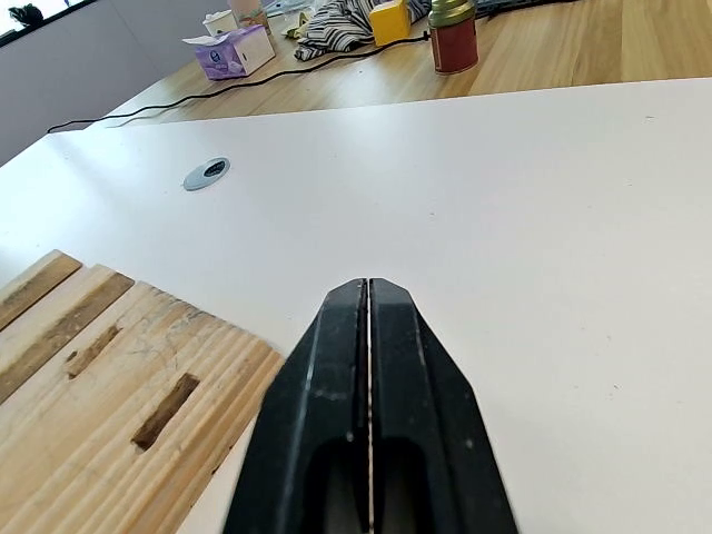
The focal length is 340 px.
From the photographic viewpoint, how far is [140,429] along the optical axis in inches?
6.62

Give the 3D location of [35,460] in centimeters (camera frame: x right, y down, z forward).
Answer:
(-17.3, 9.7, 17.5)

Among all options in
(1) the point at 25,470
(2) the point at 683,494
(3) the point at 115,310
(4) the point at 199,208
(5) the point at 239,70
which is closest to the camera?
(2) the point at 683,494

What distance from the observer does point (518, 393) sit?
5.93 inches

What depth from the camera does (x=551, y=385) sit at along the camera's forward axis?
14.9cm

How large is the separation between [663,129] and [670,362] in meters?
0.179

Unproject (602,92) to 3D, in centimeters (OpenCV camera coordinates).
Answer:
(19.4, -14.9, 27.4)

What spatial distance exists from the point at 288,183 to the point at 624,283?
11.05 inches

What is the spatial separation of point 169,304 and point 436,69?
16.13 inches

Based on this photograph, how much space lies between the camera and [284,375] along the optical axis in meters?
0.067

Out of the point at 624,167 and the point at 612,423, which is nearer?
the point at 612,423

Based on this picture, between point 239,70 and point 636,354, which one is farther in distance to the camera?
point 239,70

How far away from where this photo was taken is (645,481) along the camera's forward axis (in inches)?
4.69

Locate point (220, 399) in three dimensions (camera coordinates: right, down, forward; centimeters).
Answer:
(-7.2, 6.2, 17.0)

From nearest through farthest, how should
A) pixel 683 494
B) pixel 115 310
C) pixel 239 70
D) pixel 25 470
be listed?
pixel 683 494
pixel 25 470
pixel 115 310
pixel 239 70

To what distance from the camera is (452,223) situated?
232 mm

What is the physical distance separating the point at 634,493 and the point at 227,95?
0.770 metres

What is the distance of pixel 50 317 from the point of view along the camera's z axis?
270mm

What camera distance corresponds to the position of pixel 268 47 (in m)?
0.708

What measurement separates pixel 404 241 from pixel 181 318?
0.153 meters

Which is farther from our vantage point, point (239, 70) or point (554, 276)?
point (239, 70)

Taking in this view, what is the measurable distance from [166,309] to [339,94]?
0.398 meters

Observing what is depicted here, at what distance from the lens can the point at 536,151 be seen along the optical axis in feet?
0.830
